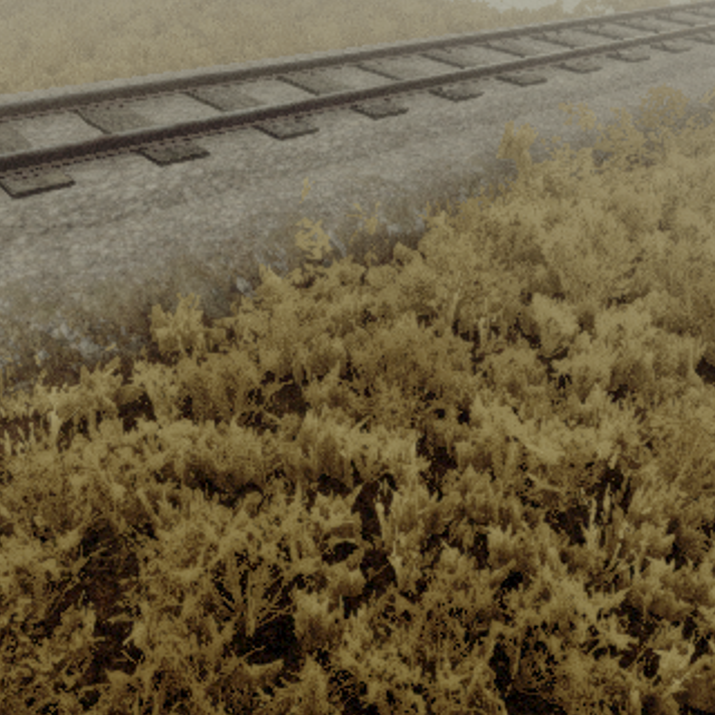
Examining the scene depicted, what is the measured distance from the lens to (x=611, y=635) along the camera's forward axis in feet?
11.0

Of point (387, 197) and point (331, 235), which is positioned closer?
point (331, 235)

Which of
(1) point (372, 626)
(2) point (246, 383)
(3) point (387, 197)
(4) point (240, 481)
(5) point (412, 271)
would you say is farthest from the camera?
(3) point (387, 197)

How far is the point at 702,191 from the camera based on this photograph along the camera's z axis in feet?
26.2

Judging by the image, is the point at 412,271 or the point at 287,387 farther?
the point at 412,271

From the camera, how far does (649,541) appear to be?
13.2 feet

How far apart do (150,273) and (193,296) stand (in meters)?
0.43

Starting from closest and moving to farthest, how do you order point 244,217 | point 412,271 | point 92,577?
point 92,577 < point 412,271 < point 244,217

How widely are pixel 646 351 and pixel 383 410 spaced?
208cm

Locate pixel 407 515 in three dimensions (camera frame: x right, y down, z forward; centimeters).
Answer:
(28, 88, 415)

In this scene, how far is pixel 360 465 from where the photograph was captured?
4.52 metres

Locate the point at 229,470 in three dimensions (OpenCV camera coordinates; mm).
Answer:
(-779, 664, 4387)

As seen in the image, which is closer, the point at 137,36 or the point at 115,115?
the point at 115,115

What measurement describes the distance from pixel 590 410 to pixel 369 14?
1233 centimetres

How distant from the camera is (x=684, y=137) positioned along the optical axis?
9.16m

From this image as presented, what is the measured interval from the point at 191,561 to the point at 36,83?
8.96 meters

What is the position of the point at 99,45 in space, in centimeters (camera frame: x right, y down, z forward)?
(-462, -560, 1238)

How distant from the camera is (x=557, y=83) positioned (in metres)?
10.1

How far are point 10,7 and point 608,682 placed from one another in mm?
16541

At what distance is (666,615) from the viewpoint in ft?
12.8

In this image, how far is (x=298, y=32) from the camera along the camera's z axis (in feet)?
46.3

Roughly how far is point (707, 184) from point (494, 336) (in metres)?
3.84

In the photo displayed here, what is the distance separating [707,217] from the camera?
284 inches
